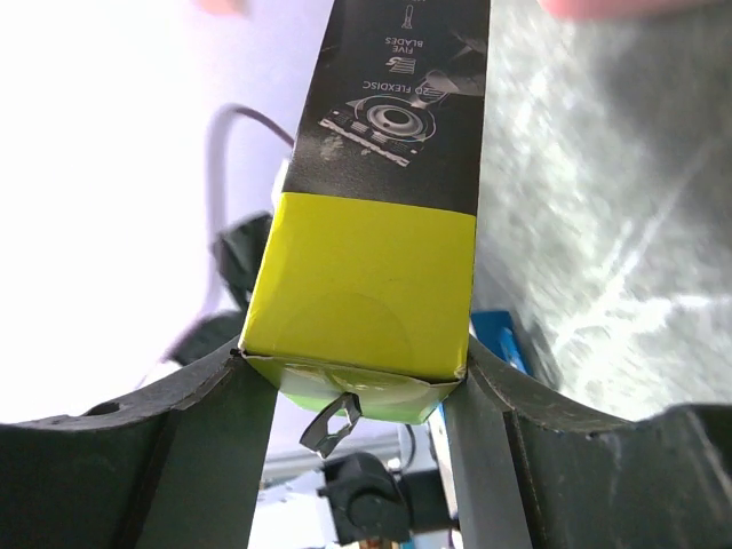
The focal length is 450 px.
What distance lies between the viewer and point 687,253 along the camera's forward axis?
0.191m

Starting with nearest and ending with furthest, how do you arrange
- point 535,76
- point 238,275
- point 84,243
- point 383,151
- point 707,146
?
1. point 383,151
2. point 707,146
3. point 535,76
4. point 238,275
5. point 84,243

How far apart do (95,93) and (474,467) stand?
22.62 inches

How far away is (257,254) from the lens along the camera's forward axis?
0.432m

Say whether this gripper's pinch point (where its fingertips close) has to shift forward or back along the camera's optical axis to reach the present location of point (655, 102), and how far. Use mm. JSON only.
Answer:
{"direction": "forward", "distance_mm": 52}

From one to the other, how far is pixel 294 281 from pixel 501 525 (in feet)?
0.220

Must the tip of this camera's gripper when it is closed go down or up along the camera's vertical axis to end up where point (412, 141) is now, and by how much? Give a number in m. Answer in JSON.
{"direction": "up", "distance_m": 0.055}

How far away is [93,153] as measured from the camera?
20.74 inches

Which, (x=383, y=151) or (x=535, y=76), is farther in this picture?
(x=535, y=76)

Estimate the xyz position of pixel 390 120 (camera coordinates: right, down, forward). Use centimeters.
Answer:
(0.5, -4.3, 12.8)

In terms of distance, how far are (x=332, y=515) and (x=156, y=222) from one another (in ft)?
1.349

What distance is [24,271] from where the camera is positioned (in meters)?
0.587

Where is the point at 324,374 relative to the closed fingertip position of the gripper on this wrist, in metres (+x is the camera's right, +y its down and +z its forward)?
(-0.007, 0.007, -0.039)

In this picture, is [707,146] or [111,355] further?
[111,355]

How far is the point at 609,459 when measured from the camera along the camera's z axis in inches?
1.74

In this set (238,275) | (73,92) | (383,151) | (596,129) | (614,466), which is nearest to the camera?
(614,466)

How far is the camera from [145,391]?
85mm

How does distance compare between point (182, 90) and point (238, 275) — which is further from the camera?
point (182, 90)

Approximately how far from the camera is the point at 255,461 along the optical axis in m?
0.115

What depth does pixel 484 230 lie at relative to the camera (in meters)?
0.400

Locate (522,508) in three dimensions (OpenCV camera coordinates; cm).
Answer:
(2.1, 3.3, 6.3)

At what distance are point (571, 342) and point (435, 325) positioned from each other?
209 millimetres

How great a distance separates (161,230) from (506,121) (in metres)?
0.452

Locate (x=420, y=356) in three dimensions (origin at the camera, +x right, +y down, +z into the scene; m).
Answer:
(0.010, 0.019, 0.103)

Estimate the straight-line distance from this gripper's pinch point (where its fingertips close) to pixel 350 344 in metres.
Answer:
0.046

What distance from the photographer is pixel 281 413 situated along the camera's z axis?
0.764 meters

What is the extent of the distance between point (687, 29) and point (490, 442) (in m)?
0.199
